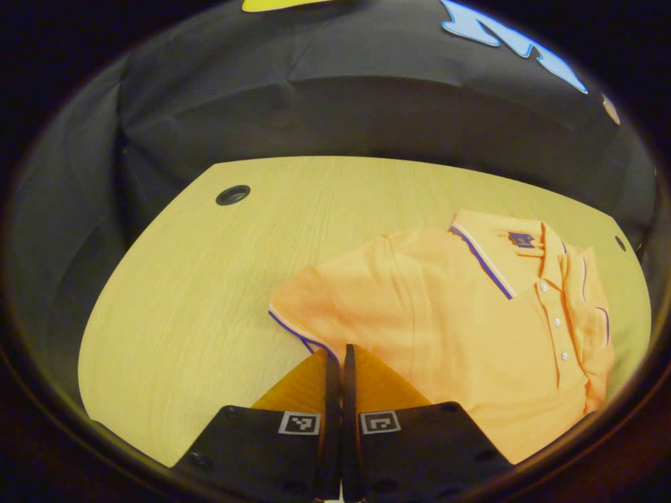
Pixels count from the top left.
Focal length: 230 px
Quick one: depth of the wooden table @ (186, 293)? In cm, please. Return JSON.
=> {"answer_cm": 20.0}
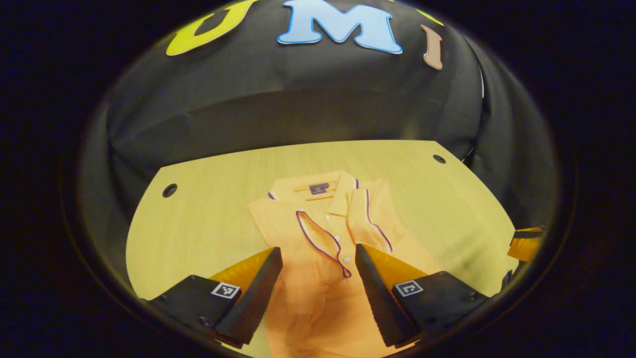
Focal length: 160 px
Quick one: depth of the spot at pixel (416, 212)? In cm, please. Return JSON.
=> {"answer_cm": 28.8}
